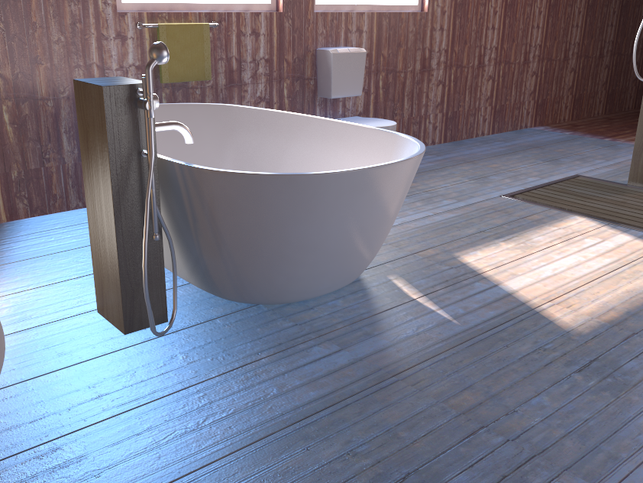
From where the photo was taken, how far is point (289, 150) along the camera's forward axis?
12.4 ft

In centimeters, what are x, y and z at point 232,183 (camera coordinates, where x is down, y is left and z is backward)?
(-21, 32, -246)

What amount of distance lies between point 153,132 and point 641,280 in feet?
7.75

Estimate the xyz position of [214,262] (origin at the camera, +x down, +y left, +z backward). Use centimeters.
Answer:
(9, 44, -274)

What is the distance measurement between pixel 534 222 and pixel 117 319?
2.59m

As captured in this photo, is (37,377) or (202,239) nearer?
(37,377)

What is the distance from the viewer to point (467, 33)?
6209 millimetres

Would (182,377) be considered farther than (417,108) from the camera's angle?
No

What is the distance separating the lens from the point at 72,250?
351 cm

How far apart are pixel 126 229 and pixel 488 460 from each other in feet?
4.90

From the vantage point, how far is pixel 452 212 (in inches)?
169

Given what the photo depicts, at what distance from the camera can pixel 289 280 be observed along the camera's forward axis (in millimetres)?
2744

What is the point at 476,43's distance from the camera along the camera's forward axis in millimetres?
6330

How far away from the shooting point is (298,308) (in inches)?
114

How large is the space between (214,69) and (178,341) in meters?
2.55

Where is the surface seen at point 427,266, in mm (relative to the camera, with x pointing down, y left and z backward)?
(124, -527, -3389)

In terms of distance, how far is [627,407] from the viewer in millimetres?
2224

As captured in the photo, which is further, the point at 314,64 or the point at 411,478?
the point at 314,64

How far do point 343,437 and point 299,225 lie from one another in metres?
0.85

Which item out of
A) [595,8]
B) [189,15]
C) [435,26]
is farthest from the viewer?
[595,8]

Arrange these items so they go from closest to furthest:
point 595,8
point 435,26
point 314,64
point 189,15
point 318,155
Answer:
point 318,155, point 189,15, point 314,64, point 435,26, point 595,8

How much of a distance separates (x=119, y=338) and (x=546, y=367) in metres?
1.60

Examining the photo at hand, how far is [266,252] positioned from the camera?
263cm
